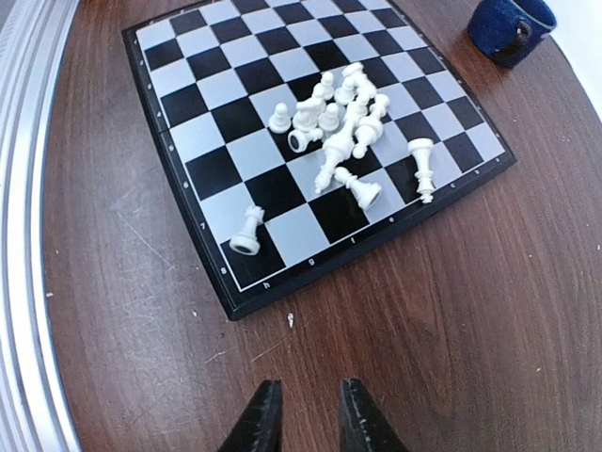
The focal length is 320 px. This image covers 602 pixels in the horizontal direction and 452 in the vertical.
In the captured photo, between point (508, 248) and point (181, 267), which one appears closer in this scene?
point (181, 267)

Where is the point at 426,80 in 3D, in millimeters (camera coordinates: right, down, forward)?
(110, -130, 257)

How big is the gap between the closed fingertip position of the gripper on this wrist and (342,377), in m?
0.120

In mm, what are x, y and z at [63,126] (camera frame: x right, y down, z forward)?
(-215, -86, 217)

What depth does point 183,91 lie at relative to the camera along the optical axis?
22.2 centimetres

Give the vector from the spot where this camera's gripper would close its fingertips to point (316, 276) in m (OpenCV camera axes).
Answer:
(0.005, -0.021, 0.107)

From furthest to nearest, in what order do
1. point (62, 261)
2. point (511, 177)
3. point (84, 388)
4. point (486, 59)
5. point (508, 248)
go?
point (486, 59), point (511, 177), point (508, 248), point (62, 261), point (84, 388)

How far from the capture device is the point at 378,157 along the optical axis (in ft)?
0.743

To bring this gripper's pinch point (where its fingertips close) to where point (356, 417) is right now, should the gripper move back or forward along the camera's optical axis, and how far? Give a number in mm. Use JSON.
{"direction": "back", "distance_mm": 21}

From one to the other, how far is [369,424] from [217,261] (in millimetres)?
147

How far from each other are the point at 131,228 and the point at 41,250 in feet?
0.277

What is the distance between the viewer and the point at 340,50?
252 millimetres

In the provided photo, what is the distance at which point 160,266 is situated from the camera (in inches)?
7.96

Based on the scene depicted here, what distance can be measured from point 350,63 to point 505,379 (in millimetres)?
301

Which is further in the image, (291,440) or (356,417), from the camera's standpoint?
(291,440)

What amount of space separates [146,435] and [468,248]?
28.2 centimetres

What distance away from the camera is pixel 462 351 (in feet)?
0.699

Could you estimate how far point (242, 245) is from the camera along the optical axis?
196 millimetres

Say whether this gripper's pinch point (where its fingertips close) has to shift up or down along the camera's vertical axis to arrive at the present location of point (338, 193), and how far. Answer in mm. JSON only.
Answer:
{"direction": "up", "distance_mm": 75}

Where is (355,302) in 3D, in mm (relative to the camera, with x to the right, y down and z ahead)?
(34, 54, 213)

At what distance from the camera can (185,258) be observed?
206 millimetres

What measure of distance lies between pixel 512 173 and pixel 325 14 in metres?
0.238

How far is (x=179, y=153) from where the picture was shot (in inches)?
8.16

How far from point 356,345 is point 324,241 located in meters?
0.075

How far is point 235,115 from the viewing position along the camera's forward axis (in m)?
0.221

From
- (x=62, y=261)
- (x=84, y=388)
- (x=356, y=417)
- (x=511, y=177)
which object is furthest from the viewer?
(x=511, y=177)

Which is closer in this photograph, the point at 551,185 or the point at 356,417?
the point at 356,417
